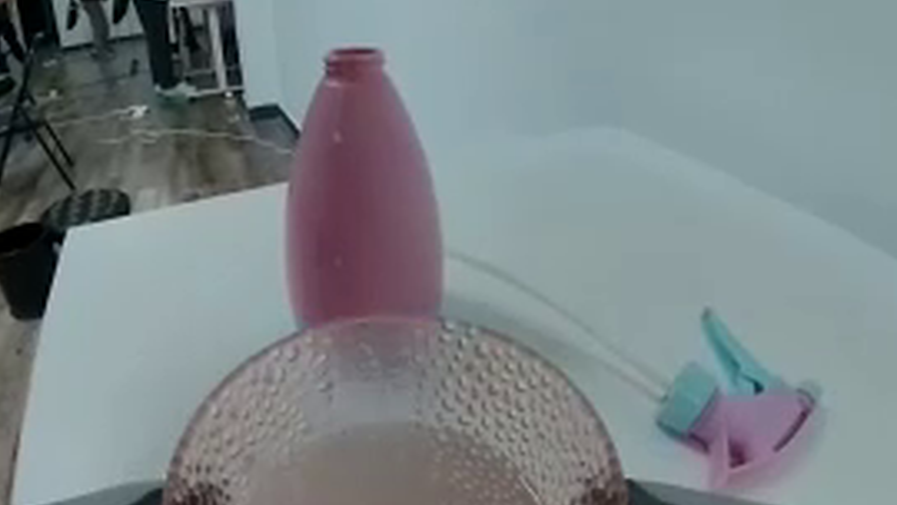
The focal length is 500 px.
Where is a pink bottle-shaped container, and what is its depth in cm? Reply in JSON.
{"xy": [360, 197], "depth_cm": 21.7}
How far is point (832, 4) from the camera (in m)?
0.358
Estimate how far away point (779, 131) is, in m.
0.443
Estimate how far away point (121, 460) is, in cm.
20.0
